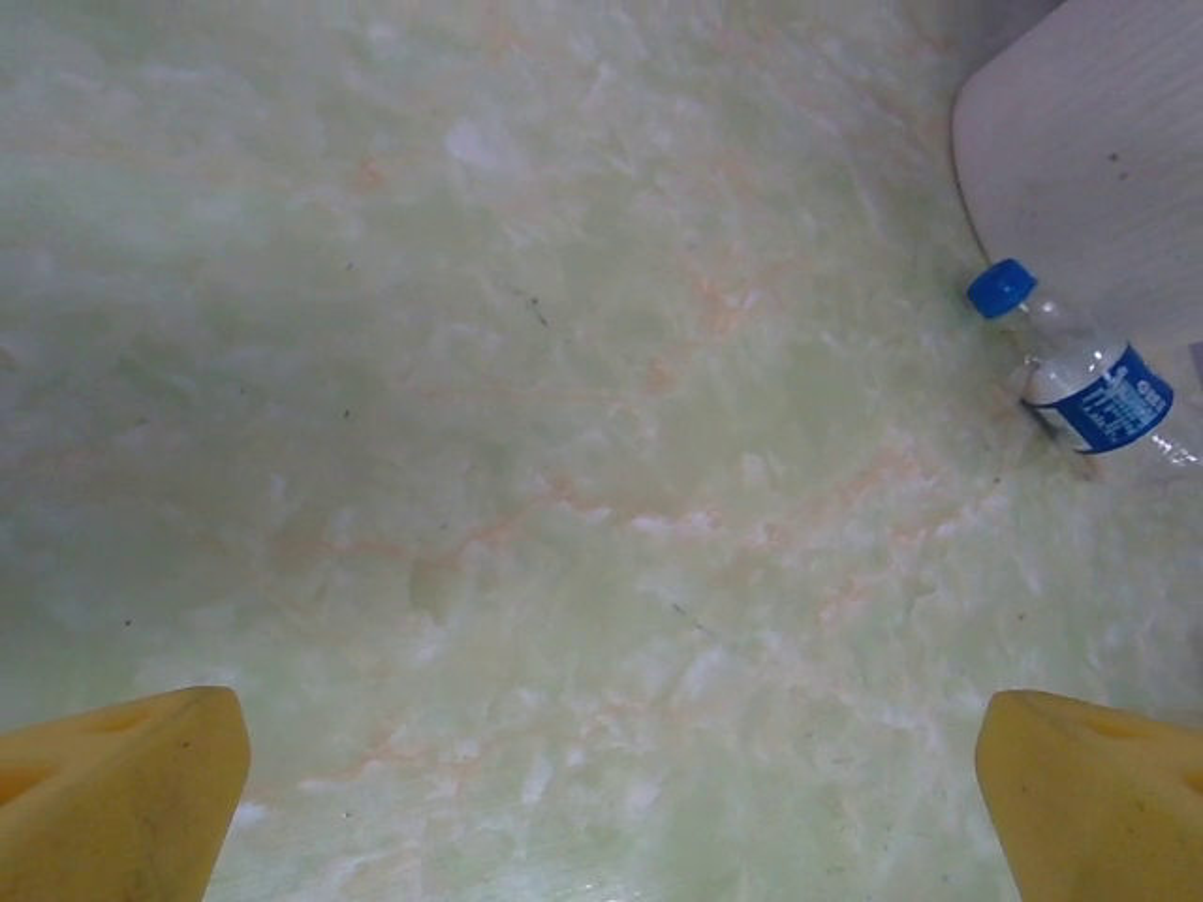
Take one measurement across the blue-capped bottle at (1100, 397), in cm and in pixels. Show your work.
Physical size ≈ 15.6 cm
Edge pixels: (982, 276), (1178, 478)
Size in the image = √((1178 − 982)² + (478 − 276)²) = 281 px
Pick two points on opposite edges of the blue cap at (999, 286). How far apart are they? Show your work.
Physical size ≈ 2.5 cm
Edge pixels: (985, 272), (1018, 306)
Size in the image = √((1018 − 985)² + (306 − 272)²) = 47 px
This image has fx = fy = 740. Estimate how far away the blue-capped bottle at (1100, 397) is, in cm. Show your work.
Depth = focal length × physical size ÷ size in the image = 740 × 15.6 ÷ 281 = 41.1 cm
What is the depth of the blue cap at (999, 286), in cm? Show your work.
Depth = focal length × physical size ÷ size in the image = 740 × 2.5 ÷ 47 = 39.4 cm
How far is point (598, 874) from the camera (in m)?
0.221
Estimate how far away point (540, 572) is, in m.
0.236
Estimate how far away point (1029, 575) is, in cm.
38.6
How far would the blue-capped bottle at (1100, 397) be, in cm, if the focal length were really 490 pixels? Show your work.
Depth = focal length × physical size ÷ size in the image = 490 × 15.6 ÷ 281 = 27.2 cm
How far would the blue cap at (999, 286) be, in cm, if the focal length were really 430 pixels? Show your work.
Depth = focal length × physical size ÷ size in the image = 430 × 2.5 ÷ 47 = 22.9 cm
